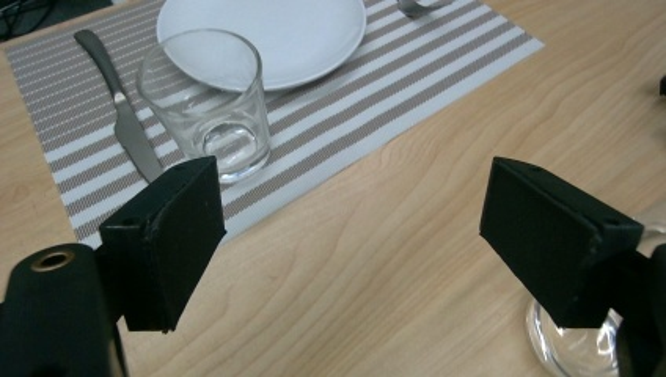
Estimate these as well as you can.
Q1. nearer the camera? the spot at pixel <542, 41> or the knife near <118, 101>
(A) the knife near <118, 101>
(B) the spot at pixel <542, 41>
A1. (A) the knife near <118, 101>

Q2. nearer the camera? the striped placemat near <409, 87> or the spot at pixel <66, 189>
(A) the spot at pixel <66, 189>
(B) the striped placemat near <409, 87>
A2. (A) the spot at pixel <66, 189>

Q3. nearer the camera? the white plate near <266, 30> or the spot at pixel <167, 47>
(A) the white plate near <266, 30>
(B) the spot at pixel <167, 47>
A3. (B) the spot at pixel <167, 47>

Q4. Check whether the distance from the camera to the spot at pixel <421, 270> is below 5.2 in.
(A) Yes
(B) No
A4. (B) No

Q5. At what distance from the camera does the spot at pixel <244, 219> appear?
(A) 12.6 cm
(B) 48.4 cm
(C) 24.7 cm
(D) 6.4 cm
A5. (C) 24.7 cm

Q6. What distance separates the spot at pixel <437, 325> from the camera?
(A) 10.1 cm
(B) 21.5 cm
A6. (B) 21.5 cm

